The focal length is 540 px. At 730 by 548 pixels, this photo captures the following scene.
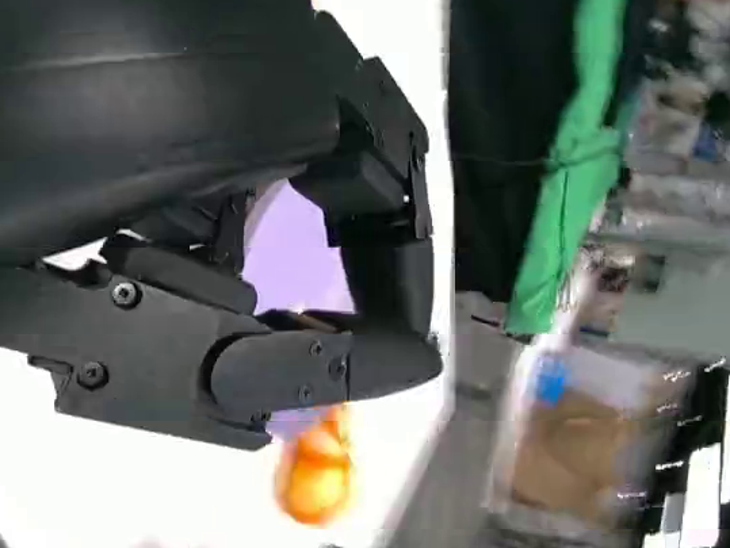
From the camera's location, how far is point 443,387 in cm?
85.9

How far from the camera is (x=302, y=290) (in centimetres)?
38.2

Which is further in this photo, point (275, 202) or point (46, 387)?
point (275, 202)

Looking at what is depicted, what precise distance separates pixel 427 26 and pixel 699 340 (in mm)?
1029

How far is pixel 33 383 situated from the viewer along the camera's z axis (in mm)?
220

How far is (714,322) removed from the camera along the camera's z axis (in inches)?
47.14

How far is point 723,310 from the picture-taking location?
1.215m

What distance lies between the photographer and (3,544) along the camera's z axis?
224 millimetres

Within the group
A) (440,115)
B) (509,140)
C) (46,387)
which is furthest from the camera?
(509,140)

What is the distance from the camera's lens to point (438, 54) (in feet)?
1.704

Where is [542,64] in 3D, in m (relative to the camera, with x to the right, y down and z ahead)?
(0.237, -0.282, 0.730)

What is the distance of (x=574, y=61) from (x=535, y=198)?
197mm

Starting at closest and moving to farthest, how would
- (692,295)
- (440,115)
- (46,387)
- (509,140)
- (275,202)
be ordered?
(46,387) → (275,202) → (440,115) → (509,140) → (692,295)

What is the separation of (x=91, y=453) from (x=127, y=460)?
27 millimetres

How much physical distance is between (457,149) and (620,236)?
79.3 centimetres

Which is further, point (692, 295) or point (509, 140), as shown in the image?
point (692, 295)

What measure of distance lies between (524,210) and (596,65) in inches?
8.74

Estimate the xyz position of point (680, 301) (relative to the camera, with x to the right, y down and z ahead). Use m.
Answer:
(0.733, 0.064, 1.252)

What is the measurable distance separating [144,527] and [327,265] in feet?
0.693

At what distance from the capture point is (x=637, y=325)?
4.026ft

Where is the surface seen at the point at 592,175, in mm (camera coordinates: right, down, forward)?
(396, -173, 946)

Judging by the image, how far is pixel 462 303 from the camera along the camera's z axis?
37.93 inches

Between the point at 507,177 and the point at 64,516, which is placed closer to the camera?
the point at 64,516
